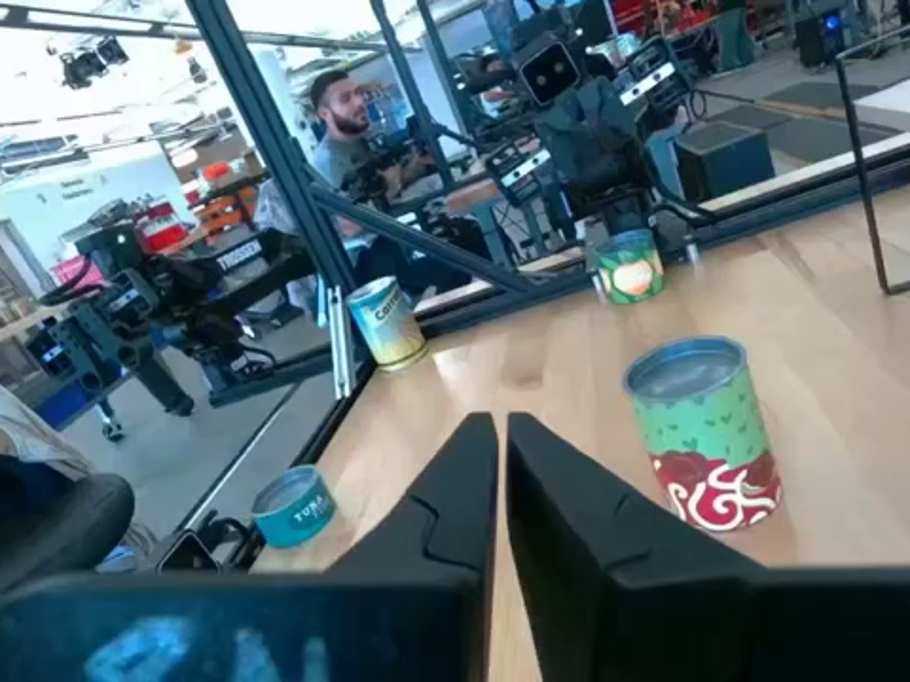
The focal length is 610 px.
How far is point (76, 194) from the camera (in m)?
4.07
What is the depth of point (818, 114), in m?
3.46
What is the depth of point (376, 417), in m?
0.65
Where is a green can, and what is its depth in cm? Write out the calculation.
Position in the image: (689, 385)
Opposite edges: (677, 341), (729, 529)
Size in pixels = √((729 - 677)² + (529 - 341)²) = 195 px
Real size ≈ 10.3 cm
Depth = focal length · real size / size in pixels = 610 · 10.3 / 195 = 32.2 cm
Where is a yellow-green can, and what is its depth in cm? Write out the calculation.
Position in the image: (382, 311)
Opposite edges: (368, 285), (407, 365)
Size in pixels = √((407 - 368)² + (365 - 285)²) = 89 px
Real size ≈ 10.9 cm
Depth = focal length · real size / size in pixels = 610 · 10.9 / 89 = 74.7 cm
